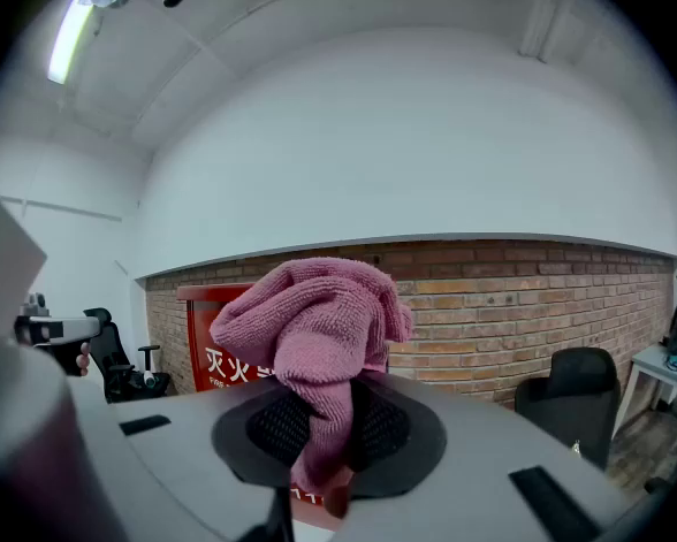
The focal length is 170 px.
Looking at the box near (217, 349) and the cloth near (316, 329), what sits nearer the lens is the cloth.
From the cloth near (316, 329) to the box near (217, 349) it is 24.2 cm.
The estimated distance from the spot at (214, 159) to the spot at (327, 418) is 136.1 cm.
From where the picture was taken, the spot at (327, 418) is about 6.4 cm away.
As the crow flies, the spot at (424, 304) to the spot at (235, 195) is 99.6 cm.
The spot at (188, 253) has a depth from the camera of 86.9 cm.
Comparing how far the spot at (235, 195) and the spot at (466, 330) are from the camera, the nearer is the spot at (466, 330).
